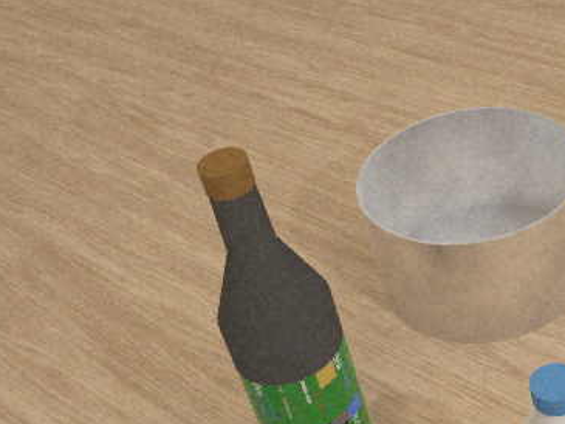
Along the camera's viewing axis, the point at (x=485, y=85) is 45.1 inches out.
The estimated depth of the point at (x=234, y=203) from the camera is 22.6 inches.
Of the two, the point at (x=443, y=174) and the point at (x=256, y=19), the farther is the point at (x=256, y=19).
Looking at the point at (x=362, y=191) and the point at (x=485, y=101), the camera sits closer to the point at (x=362, y=191).
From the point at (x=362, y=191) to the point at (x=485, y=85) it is 14.2 inches.
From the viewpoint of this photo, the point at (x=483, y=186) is 37.3 inches away.
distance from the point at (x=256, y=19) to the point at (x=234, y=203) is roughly 35.8 inches
